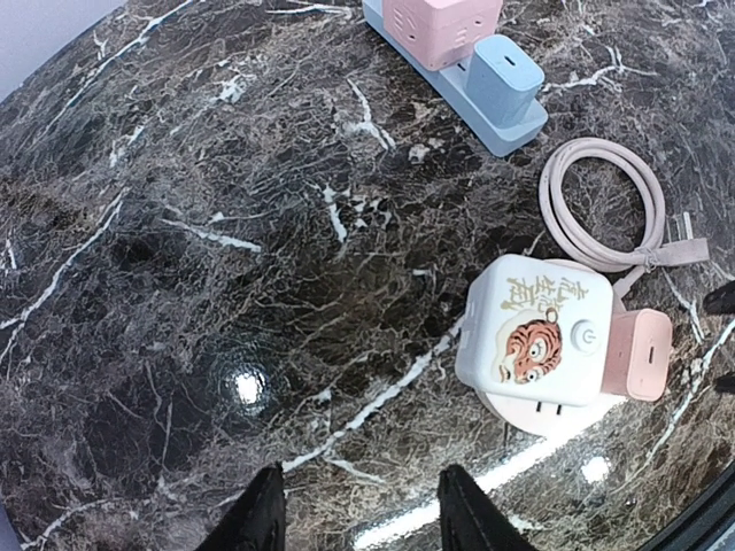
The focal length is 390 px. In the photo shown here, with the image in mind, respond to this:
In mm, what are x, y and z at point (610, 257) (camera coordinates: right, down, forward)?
(159, -12, 213)

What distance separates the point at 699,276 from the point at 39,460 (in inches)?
21.96

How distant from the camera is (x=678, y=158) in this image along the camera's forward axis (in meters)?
0.239

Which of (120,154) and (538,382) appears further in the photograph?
(120,154)

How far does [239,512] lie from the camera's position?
69 mm

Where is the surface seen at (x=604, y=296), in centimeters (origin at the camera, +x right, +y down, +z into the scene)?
(10.2, 0.8, 14.1)

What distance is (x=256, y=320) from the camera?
0.800ft

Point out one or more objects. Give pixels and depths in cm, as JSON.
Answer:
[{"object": "pink cube", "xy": [443, 23], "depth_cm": 19.4}, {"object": "blue power strip", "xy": [505, 136], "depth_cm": 22.5}, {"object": "blue charger", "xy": [505, 71], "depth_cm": 18.8}, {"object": "marble table", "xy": [231, 231], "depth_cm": 25.8}]

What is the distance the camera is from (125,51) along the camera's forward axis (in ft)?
1.022

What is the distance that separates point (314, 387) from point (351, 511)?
8.3 centimetres

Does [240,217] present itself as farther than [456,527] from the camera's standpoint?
Yes

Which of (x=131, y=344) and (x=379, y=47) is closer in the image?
(x=131, y=344)

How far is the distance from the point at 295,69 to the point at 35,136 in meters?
0.299

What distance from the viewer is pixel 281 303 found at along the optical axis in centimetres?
24.4

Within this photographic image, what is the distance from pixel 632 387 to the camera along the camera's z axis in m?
0.144

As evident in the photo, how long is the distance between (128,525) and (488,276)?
30.2 centimetres

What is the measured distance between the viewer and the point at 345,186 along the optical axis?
25.6cm

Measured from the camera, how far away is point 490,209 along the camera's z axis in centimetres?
24.5
